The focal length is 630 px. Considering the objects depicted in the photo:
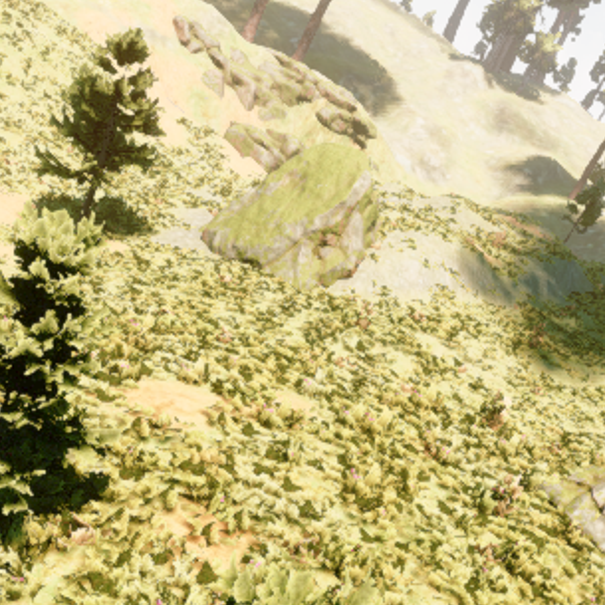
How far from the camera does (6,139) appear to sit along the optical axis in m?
26.9

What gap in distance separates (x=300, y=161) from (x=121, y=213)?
6.73m

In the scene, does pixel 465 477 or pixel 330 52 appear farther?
pixel 330 52

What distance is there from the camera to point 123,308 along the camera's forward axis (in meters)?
15.1

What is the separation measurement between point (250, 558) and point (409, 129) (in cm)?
5520

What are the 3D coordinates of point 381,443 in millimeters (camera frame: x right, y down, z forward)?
(1464, 2562, 11113)

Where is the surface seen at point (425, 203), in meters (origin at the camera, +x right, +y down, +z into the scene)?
(5.71, -4.34, 28.98)

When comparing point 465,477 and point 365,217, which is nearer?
point 465,477

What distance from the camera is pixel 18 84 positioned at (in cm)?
2948

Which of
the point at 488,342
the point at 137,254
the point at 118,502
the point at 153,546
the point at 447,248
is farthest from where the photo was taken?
the point at 447,248

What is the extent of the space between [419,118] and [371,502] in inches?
2175

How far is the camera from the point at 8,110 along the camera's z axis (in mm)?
28449

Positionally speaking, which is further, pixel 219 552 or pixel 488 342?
pixel 488 342

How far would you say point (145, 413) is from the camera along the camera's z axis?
32.0 feet

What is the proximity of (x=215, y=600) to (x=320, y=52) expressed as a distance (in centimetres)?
6361

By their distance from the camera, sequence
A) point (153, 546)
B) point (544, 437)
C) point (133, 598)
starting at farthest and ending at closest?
1. point (544, 437)
2. point (153, 546)
3. point (133, 598)

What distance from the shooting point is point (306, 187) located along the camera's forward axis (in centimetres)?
2168

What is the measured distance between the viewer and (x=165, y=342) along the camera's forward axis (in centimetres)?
1324

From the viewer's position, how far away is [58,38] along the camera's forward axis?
31.7 meters

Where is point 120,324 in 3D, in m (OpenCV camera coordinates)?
(-3.70, 0.55, 13.93)

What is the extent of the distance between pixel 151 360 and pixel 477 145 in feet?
183

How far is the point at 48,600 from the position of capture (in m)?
6.56

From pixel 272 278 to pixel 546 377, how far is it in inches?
338
